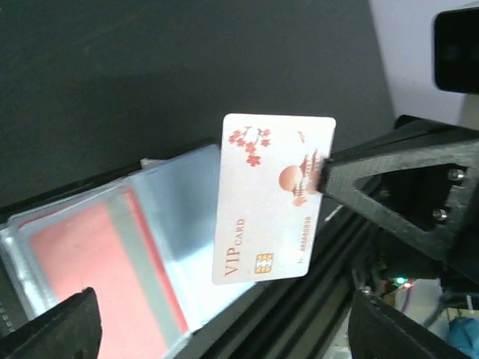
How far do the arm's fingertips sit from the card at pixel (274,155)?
83 millimetres
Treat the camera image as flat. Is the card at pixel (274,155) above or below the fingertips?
above
